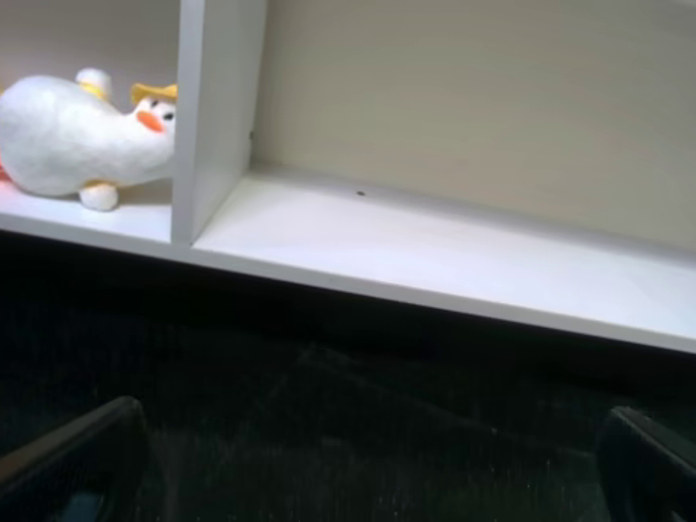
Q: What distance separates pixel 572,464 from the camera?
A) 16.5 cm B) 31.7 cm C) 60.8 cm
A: B
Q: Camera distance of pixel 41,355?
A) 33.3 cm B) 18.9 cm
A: A
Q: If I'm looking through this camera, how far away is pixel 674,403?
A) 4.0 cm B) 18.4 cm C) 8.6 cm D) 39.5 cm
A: D
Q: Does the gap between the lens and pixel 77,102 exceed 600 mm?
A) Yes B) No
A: B
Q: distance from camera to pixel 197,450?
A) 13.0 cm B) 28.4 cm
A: B
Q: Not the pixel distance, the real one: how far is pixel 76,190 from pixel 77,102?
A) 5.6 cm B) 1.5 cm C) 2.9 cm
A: A
